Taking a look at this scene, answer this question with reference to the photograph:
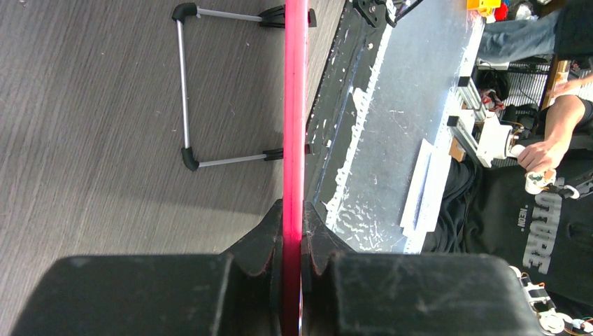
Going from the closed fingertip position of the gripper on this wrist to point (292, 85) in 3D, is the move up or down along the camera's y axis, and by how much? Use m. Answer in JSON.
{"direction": "up", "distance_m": 0.044}

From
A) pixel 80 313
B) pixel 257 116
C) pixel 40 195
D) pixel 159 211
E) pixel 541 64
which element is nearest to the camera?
pixel 80 313

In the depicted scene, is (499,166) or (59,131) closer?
(59,131)

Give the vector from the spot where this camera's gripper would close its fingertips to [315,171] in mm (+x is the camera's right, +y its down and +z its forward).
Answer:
(31, -15, 311)

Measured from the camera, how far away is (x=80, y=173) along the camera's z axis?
248 mm

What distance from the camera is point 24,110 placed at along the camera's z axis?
0.709 feet

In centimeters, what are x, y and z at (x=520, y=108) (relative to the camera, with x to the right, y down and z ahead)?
(232.6, -63.3, 309.8)

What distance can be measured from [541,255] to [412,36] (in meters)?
0.86

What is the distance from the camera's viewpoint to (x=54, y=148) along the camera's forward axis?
0.763 ft

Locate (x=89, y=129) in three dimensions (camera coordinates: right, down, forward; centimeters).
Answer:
(-17.0, -3.3, 24.7)

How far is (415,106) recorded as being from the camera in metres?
0.66

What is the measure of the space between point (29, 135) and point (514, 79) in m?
4.27

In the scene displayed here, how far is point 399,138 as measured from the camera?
2.070ft

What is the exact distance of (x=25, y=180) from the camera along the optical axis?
22.4 cm

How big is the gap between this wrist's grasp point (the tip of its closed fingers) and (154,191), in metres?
0.20

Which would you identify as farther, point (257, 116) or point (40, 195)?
point (257, 116)

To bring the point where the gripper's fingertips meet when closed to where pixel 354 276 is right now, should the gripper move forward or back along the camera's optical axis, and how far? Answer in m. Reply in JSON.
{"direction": "back", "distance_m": 0.117}

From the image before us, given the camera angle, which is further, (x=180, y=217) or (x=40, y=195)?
(x=180, y=217)

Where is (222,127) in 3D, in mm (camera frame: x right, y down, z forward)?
(-82, -47, 334)

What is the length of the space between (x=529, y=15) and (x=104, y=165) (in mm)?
3610

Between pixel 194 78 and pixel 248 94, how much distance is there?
6.8 cm

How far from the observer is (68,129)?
23.7cm

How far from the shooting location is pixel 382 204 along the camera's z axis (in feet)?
2.06

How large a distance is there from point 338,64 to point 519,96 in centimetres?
384.5

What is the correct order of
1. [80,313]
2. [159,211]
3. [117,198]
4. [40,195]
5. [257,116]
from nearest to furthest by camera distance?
1. [80,313]
2. [40,195]
3. [117,198]
4. [159,211]
5. [257,116]

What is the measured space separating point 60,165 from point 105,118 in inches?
1.97

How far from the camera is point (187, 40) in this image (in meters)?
0.29
